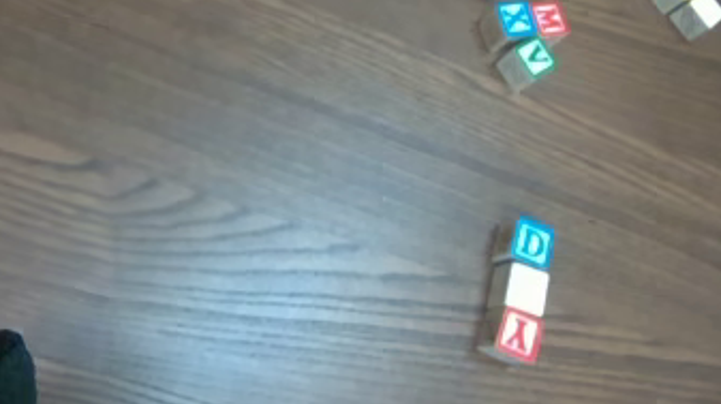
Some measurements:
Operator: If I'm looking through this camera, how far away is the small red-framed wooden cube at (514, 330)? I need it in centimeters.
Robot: The depth is 46.5 cm.
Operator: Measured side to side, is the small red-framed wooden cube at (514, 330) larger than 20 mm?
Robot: Yep.
